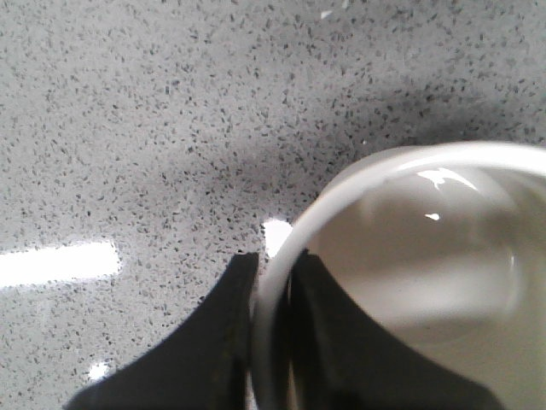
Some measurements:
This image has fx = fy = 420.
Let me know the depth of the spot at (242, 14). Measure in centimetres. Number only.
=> 17.8
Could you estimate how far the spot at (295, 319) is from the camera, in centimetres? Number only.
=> 10.3
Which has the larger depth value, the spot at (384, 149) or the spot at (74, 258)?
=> spot at (74, 258)
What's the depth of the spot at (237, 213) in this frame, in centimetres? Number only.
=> 18.9
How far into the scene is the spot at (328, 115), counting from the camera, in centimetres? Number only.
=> 17.5
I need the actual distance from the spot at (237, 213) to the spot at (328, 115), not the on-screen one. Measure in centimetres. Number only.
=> 5.9
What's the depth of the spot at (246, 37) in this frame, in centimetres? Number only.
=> 17.8
